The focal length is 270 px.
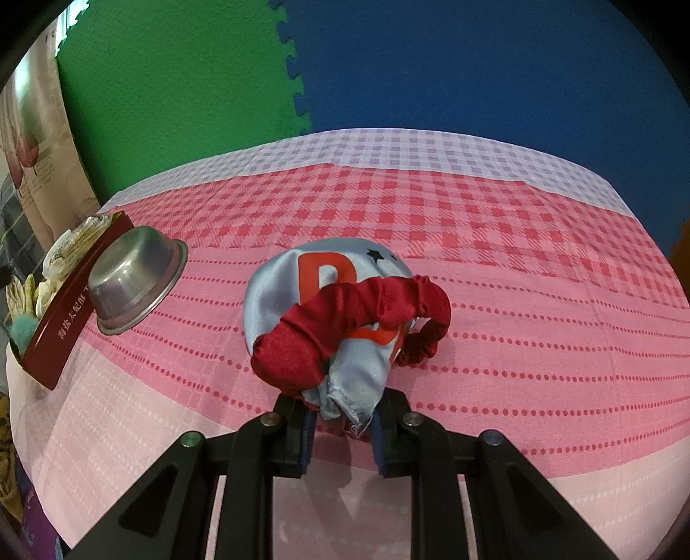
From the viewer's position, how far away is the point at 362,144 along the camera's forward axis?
0.339 meters

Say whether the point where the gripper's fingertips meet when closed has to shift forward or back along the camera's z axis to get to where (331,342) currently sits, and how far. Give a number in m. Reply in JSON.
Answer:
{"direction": "back", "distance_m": 0.049}

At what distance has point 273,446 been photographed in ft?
0.221

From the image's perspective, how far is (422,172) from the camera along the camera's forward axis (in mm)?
268

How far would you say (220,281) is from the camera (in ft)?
0.623

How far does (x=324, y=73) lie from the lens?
0.317 metres

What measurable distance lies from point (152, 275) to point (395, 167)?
28.2 cm

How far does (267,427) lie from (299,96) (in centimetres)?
48.4

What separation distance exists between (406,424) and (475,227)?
179mm

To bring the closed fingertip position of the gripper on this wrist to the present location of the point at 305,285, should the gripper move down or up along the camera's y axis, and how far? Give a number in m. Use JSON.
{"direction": "up", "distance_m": 0.041}

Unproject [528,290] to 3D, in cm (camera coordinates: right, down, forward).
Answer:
(12.6, -0.5, 14.4)

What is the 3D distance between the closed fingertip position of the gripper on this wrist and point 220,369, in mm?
71

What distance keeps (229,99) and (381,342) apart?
53.3 centimetres

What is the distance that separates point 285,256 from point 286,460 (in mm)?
73

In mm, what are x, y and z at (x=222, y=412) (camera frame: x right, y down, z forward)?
(-62, 61, 121)

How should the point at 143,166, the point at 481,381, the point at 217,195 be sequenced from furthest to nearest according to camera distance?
1. the point at 143,166
2. the point at 217,195
3. the point at 481,381

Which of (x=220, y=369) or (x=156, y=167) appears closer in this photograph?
(x=220, y=369)

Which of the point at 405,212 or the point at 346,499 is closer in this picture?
the point at 346,499

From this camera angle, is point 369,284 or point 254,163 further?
point 254,163

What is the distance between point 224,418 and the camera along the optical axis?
11.8 cm

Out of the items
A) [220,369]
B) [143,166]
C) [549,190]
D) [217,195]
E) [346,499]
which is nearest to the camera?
[346,499]

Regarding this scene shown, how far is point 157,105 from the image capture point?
369mm

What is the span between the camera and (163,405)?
125 millimetres

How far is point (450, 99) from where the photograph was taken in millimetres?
301

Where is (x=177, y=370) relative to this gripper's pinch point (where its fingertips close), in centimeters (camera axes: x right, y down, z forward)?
(-10.5, 1.0, 1.2)

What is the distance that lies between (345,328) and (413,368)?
6.0 centimetres

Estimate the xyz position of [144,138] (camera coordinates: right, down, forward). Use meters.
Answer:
(-0.491, -0.398, 0.436)
